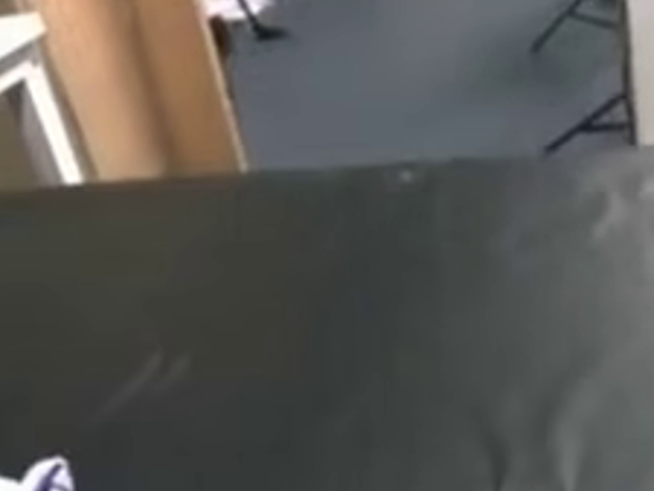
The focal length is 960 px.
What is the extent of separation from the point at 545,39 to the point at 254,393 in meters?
3.226

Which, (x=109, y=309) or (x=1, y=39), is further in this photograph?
(x=1, y=39)

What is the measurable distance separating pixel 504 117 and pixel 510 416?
2625 millimetres

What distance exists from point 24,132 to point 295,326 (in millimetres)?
1011

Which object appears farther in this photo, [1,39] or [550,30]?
[550,30]

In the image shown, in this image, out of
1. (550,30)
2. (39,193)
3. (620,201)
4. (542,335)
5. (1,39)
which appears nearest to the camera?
(542,335)

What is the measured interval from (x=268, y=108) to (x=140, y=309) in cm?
298.1

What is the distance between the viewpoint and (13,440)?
1.515 ft

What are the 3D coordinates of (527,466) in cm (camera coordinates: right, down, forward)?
(7.8, 8.5, 36.0)

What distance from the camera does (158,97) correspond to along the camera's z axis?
8.646ft

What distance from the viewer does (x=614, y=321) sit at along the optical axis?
1.420ft

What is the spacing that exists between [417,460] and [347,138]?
2725 mm

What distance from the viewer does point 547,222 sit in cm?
53.0

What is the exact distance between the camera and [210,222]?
627 millimetres

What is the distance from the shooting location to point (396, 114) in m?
3.159

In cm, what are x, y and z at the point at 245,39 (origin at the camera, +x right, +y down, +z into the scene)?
(-33.2, -87.4, 436.8)

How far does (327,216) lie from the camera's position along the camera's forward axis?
0.600 meters

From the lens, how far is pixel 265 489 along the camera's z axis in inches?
15.17

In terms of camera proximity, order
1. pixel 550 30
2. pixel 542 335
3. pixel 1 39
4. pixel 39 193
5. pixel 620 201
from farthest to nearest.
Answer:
pixel 550 30 → pixel 1 39 → pixel 39 193 → pixel 620 201 → pixel 542 335

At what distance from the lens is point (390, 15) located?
13.853 ft

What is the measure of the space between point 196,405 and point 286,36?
12.942 ft

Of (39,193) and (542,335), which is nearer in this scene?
(542,335)

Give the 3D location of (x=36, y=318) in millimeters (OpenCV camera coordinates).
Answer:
(-162, 43, 566)
